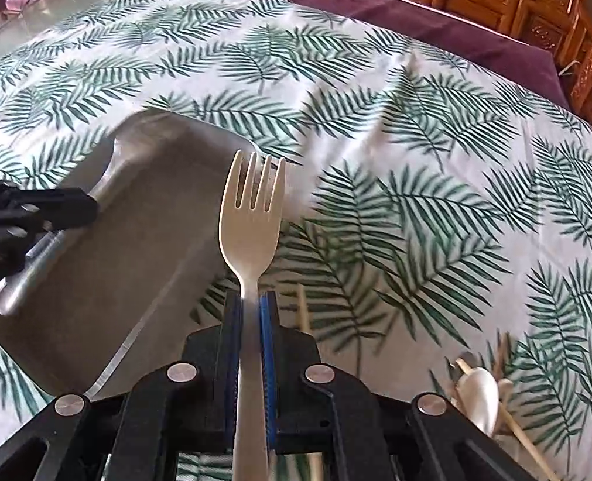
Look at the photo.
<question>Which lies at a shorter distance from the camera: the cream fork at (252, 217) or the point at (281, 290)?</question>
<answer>Pretty sure it's the cream fork at (252, 217).</answer>
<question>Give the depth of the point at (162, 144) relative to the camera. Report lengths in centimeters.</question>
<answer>27.6cm, roughly.</answer>
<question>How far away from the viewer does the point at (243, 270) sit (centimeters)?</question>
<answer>Looks like 13.8cm.</answer>
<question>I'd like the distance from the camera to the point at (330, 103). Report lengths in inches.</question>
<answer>Close to 14.2in.</answer>
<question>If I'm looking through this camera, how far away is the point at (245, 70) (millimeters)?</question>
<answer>It's 386mm away.</answer>
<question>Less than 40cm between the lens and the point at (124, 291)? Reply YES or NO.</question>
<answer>YES</answer>
